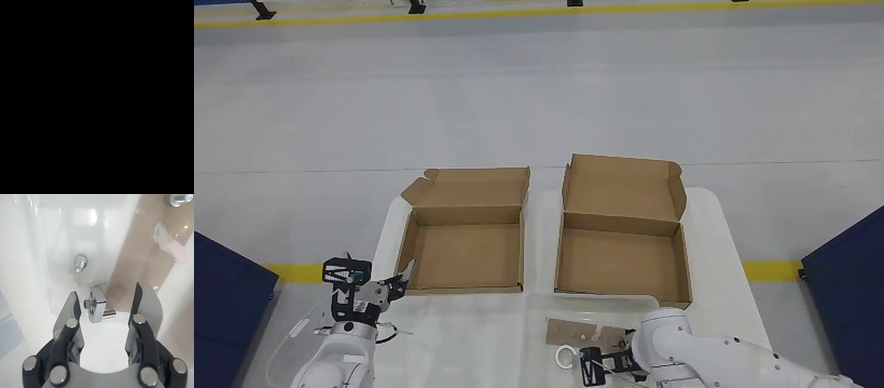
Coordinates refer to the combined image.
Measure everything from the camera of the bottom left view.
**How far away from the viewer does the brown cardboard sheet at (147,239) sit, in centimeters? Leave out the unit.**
11.6

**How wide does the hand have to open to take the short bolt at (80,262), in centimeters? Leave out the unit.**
1.3

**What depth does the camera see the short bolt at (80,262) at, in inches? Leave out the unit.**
4.8

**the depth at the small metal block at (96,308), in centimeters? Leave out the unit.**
12.7

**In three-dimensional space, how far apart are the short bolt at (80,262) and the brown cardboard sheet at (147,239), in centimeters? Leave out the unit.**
6.7

